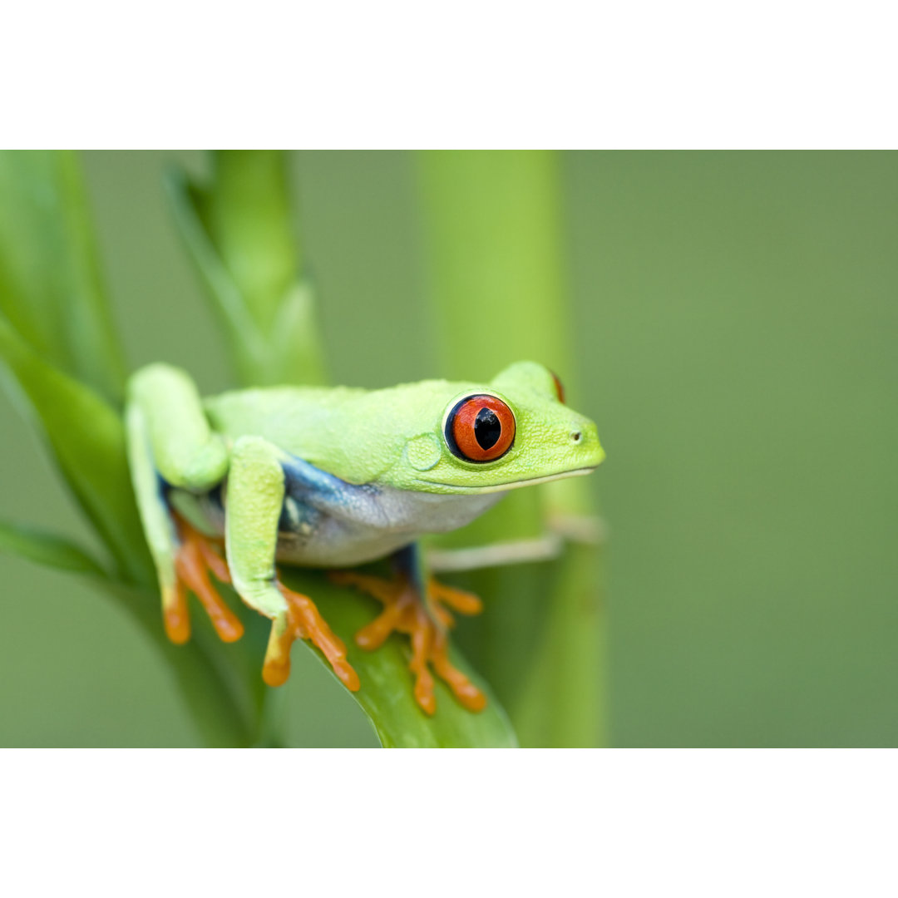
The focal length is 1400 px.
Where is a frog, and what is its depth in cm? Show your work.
Position in the image: (337, 501)
Edge pixels: (140, 519), (599, 461)
Span in the image = sqrt((599 - 140)^2 + (519 - 461)^2) = 463 px
Actual span: about 4.6 cm
Depth = focal length * actual span / span in the image = 1400 * 4.6 / 463 = 13.9 cm
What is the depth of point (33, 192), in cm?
14.4
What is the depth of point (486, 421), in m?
0.127
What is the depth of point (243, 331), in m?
0.147
